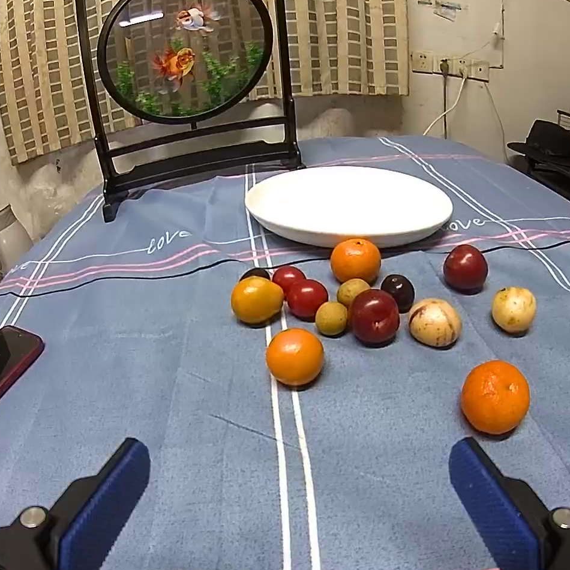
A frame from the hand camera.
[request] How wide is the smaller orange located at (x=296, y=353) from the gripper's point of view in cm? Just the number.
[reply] 3.7
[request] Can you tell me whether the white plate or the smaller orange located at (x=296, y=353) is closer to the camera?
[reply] smaller orange
